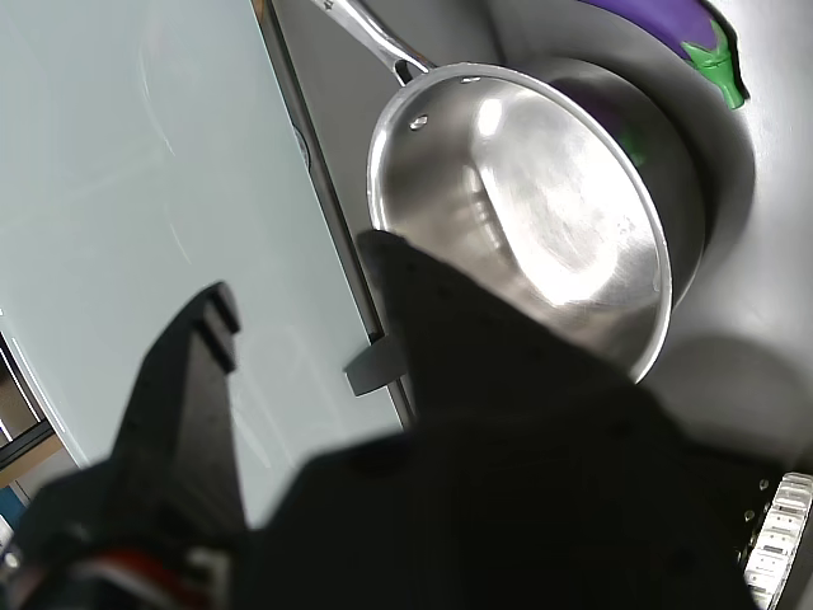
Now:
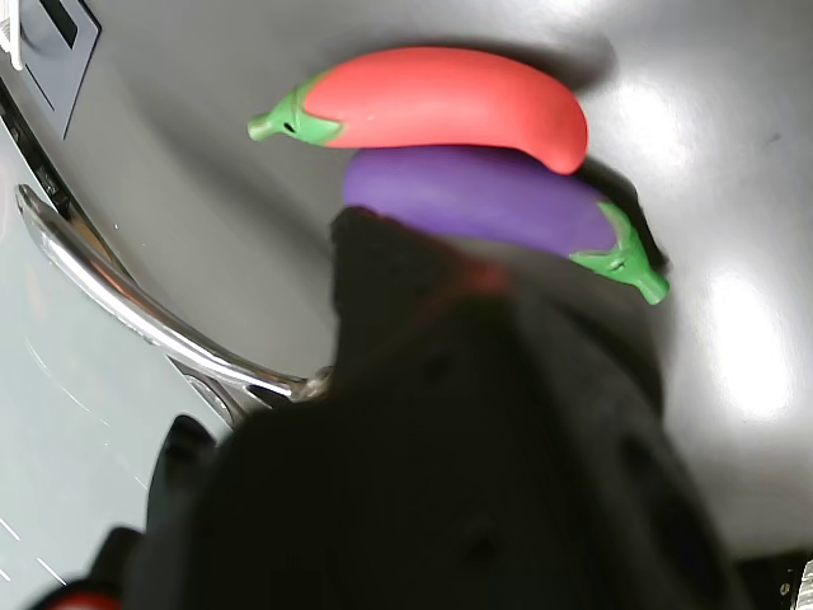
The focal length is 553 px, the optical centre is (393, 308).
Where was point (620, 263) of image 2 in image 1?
[714, 63]
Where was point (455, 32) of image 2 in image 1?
out of view
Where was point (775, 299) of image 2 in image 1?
out of view
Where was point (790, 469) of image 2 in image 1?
[800, 341]
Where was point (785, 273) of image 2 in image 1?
out of view
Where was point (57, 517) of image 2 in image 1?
[115, 190]
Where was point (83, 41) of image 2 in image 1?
out of view
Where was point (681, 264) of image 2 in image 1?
[754, 96]
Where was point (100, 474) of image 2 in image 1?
[175, 166]
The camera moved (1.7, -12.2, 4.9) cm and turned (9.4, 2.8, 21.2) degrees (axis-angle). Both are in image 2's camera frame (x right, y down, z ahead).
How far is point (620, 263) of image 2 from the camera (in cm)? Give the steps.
Match in image 1: (714, 63)
Lens distortion: too large to triangulate
Depth by eye ≈ 19.5 cm
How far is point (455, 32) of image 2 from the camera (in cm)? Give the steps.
Match in image 1: out of view, so can't triangulate
Depth by eye ≈ 19.2 cm
